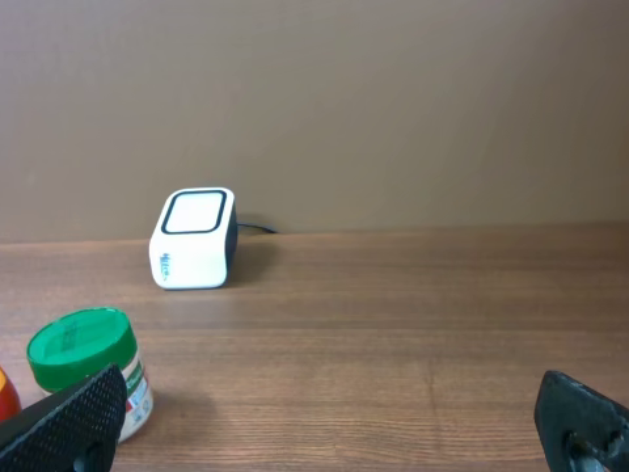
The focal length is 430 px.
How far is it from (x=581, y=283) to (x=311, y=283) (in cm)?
31.1

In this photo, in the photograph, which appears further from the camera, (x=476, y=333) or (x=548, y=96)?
(x=548, y=96)

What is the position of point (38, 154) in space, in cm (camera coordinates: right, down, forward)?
(-39.5, -11.8, 62.1)

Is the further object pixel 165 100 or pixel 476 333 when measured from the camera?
pixel 165 100

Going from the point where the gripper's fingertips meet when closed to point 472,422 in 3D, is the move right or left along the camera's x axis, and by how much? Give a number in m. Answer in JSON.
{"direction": "right", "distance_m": 0.114}

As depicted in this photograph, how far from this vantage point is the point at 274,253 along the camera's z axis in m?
0.59

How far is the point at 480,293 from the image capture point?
468 mm

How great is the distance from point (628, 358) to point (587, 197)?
1.046 feet

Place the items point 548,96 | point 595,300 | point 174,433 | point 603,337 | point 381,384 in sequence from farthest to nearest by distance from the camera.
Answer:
point 548,96, point 595,300, point 603,337, point 381,384, point 174,433

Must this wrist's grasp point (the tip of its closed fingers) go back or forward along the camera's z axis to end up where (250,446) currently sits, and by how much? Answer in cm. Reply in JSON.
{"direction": "forward", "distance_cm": 21.2}

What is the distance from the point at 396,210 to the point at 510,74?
0.23 metres

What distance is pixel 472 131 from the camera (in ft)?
1.88

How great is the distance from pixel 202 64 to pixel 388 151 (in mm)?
272

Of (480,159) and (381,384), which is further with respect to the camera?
(480,159)

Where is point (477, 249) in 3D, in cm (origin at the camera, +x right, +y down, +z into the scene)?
(21.9, 1.8, 56.0)

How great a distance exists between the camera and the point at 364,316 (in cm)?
44.4

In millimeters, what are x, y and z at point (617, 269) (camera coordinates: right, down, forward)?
(365, 40, 493)

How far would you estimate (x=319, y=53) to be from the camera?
0.54 meters

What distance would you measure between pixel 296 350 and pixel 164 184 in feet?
1.17

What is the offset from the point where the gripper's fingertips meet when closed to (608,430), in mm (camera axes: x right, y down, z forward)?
(45, -2, -27)

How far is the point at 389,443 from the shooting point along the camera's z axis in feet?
0.98

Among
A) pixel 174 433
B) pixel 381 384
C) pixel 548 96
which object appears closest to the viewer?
pixel 174 433

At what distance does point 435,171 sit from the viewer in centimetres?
59.9

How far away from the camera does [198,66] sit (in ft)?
1.83

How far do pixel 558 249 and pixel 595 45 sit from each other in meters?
0.26

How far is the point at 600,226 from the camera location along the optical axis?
604 mm

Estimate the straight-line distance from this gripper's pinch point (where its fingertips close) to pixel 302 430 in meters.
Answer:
0.25
